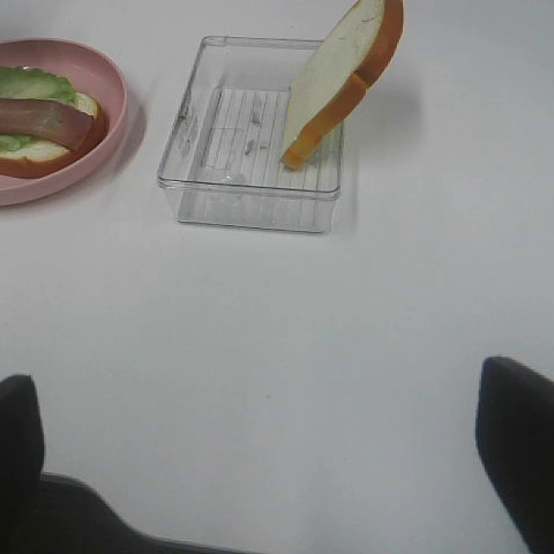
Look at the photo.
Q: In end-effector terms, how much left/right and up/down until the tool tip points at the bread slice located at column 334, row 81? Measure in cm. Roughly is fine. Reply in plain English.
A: The move is 7 cm right and 4 cm up.
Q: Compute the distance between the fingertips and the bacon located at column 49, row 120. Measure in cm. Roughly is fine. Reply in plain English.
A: About 41 cm from the bacon located at column 49, row 120.
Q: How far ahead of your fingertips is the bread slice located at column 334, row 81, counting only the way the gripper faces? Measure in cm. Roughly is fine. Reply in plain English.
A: Looks like 35 cm.
